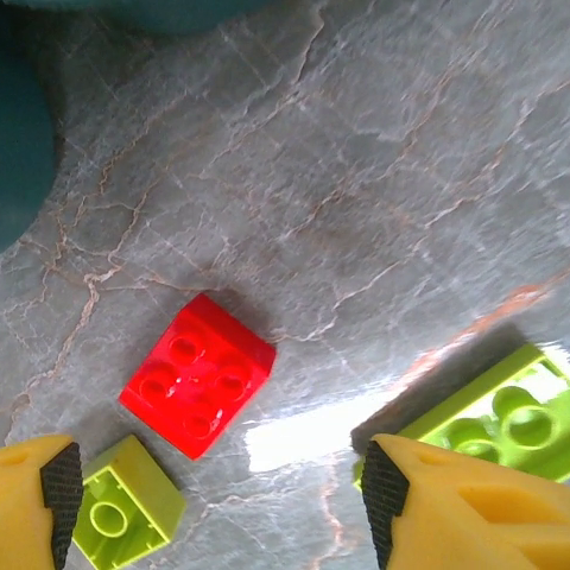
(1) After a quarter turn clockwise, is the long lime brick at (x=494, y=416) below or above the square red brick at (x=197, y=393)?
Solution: below
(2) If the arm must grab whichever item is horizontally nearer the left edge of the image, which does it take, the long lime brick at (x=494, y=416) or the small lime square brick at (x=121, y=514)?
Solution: the small lime square brick
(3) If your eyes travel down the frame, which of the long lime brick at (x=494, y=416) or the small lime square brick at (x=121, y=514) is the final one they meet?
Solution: the small lime square brick
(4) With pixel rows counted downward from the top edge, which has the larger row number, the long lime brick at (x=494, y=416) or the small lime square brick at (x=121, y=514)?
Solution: the small lime square brick
